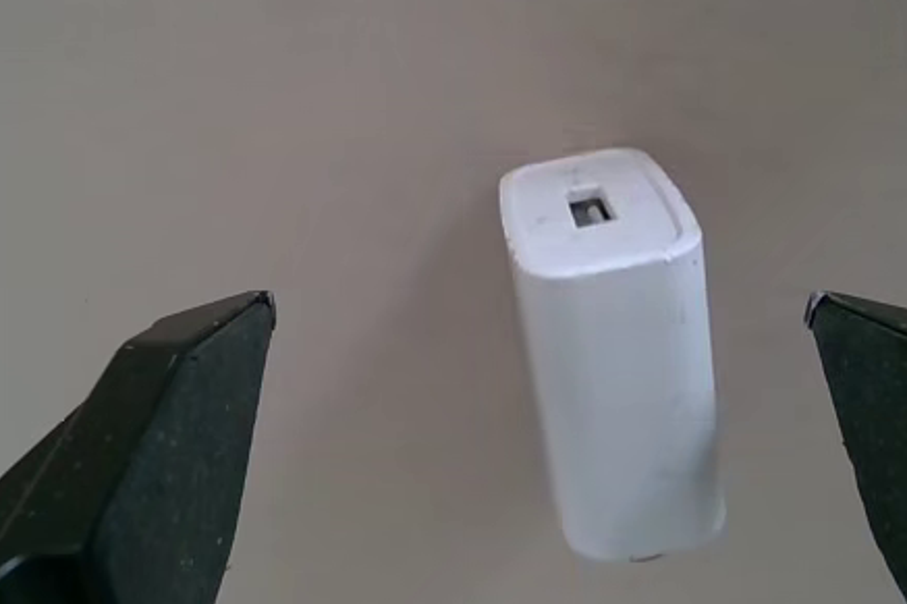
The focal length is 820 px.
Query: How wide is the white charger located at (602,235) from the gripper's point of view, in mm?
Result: 22 millimetres
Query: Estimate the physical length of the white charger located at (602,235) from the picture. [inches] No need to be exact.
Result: Approximately 2 inches.
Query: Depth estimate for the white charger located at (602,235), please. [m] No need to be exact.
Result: Its depth is about 0.10 metres.
